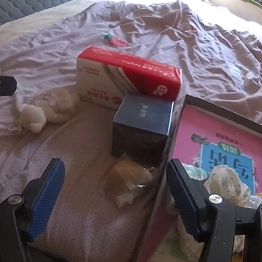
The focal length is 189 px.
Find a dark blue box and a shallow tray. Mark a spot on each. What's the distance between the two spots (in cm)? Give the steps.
Dark blue box: at (142, 123), depth ≈ 23.9 cm
Shallow tray: at (227, 113), depth ≈ 31.8 cm
Offset in the image plane ≈ 17.9 cm
Depth offset = 31.8 - 23.9 = 7.9 cm
Total distance = √(offset in the image plane² + depth offset²) = √(17.9² + 7.9²) = 19.6 cm
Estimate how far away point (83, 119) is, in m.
0.31
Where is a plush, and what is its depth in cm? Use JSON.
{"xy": [38, 113], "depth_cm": 26.1}
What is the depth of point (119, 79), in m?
0.30
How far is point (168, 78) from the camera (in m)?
0.28
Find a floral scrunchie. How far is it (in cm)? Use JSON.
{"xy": [227, 181], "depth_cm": 15.4}
